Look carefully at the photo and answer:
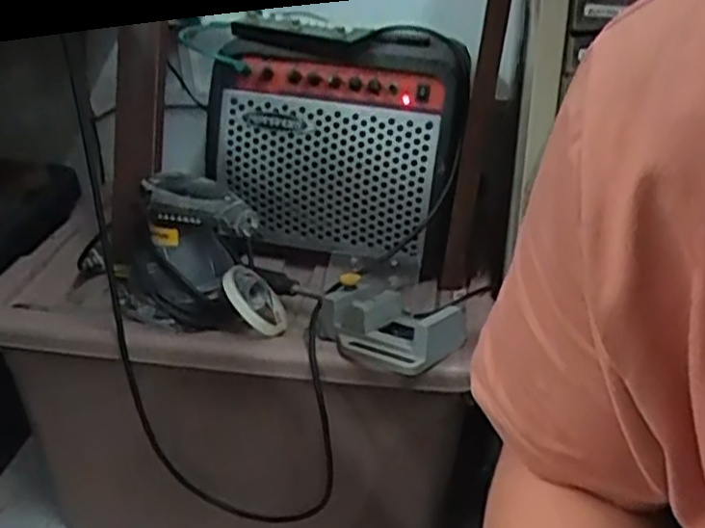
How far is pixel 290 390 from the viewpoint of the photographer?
2.610ft

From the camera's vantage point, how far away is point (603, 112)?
0.274m

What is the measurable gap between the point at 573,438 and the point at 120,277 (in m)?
0.663

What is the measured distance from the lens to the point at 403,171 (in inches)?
34.30

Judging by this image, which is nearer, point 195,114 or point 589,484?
point 589,484

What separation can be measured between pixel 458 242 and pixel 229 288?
0.903ft

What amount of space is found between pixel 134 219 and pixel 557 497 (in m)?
0.611

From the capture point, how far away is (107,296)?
2.931ft

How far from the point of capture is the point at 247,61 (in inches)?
32.71

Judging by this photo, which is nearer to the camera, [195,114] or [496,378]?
[496,378]

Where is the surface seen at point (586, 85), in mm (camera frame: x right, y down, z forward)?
(90, -69, 288)

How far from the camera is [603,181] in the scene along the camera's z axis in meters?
0.268

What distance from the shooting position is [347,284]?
811 mm

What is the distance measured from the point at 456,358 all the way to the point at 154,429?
1.141ft

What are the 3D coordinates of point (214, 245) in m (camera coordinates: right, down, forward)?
(-0.151, -0.020, 0.818)

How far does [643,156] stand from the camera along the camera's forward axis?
0.255 m

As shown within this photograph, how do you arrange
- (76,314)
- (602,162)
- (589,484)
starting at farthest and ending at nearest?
(76,314), (589,484), (602,162)

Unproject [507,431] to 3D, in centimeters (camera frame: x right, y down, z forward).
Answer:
(8.5, 9.2, 41.3)

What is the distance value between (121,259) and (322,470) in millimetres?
346

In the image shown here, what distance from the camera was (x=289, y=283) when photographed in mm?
871

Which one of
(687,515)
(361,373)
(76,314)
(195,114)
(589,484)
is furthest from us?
(195,114)

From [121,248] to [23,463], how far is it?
15.60 inches

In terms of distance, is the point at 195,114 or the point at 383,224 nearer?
the point at 383,224
